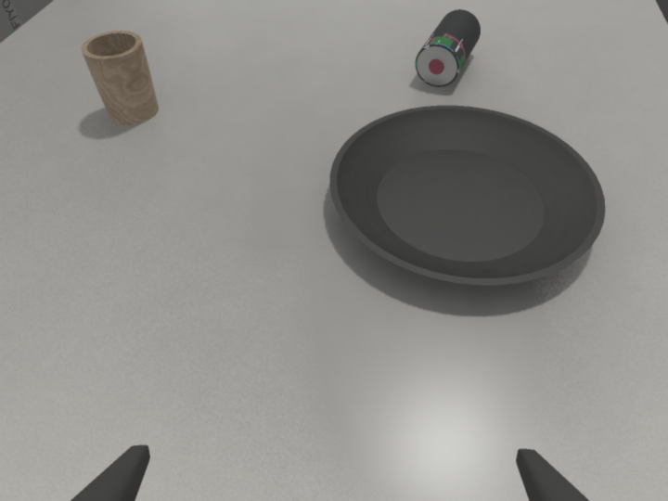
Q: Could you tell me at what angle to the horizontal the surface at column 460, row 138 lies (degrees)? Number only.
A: 30
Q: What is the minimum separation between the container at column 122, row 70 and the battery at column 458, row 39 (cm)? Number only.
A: 19
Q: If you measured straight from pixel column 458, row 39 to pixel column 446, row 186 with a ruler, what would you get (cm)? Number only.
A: 13
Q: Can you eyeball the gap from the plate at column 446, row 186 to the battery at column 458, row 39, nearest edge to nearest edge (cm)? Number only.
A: 5
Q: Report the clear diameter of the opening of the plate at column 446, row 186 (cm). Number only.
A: 14
